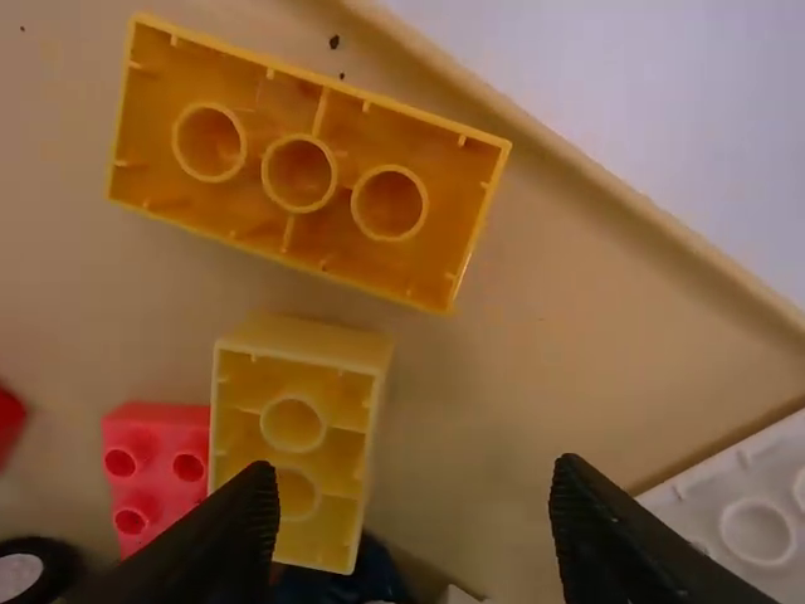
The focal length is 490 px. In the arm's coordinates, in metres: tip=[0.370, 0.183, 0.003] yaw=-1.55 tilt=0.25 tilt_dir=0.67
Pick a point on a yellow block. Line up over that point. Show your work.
Yellow block: pixel (299, 169)
Spot straight below the gripper: (431, 424)
Gap right in the picture ≈ -0.021 m
Gap up in the picture ≈ 0.059 m
Picture right, in the arm's axes = (cos(yaw), sin(yaw)) = (cos(-1.55), sin(-1.55)) = (0.021, -1.000)
Picture up, in the arm's axes = (-sin(yaw), cos(yaw)) = (1.000, 0.021)
Move = gap right · picture right + gap up · picture up = -0.021 · (0.021, -1.000) + 0.059 · (1.000, 0.021) = (0.059, 0.022) m
Goal = tip + move = (0.370, 0.183) + (0.059, 0.022) = (0.429, 0.205) m
Length of the move = √(0.059² + 0.022²) = 0.063 m
Already lined up (within 0.02 m)? 0.063 ≥ 0.02, so no
